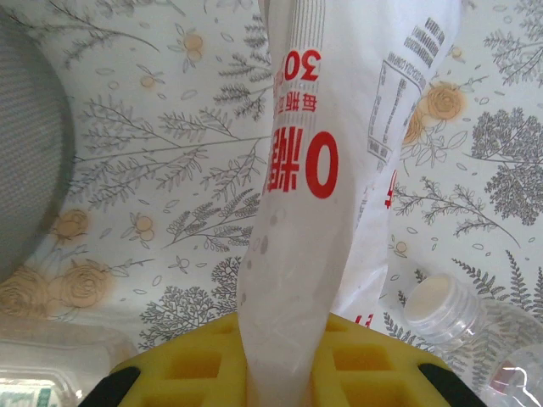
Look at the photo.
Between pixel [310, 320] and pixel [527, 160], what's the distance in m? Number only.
0.268
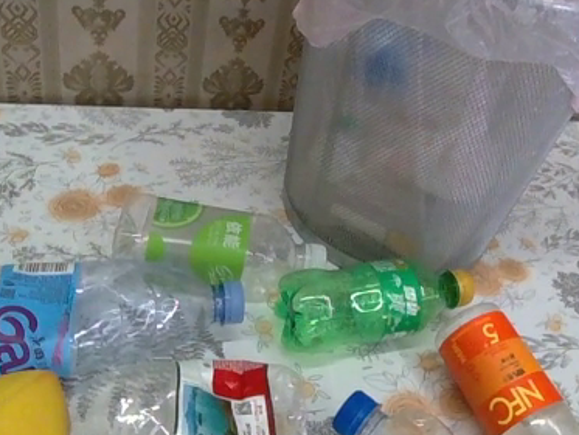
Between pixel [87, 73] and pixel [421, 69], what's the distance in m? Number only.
0.395
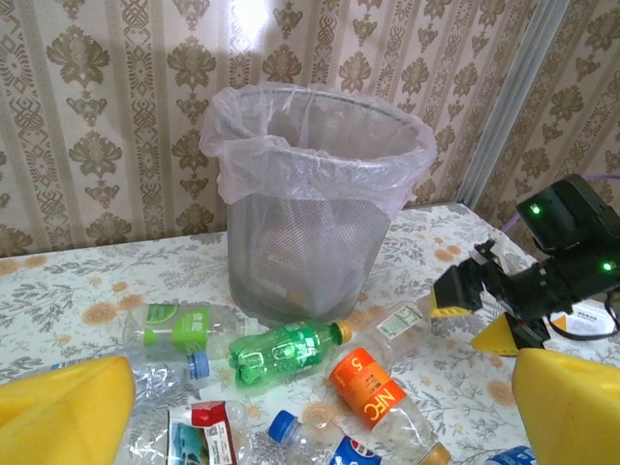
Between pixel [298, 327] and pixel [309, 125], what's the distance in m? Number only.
0.305
